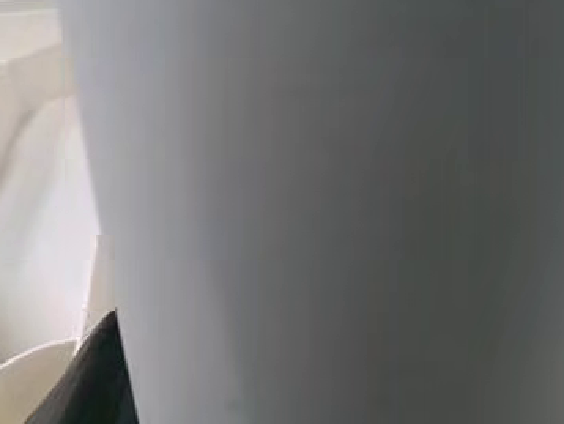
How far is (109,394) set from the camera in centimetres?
6.3

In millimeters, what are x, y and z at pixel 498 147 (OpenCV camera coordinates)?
(16, -5, 48)

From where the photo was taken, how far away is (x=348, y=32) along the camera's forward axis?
0.044 metres

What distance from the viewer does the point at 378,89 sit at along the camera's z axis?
0.045m

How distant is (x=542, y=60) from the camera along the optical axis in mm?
46

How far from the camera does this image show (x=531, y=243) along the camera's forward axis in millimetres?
52

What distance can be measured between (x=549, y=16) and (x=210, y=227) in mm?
29

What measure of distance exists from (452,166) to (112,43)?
2.8cm

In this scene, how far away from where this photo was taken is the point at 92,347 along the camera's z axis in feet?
0.231

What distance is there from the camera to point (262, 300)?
0.053 metres

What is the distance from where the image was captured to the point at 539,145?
0.048 meters

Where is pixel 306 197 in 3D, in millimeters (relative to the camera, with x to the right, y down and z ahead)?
(2, -1, 49)

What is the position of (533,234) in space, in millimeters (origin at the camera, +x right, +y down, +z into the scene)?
(20, 2, 52)

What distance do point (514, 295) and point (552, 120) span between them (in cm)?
1.5

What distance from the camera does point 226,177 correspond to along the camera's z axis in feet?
0.162

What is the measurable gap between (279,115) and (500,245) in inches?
0.81
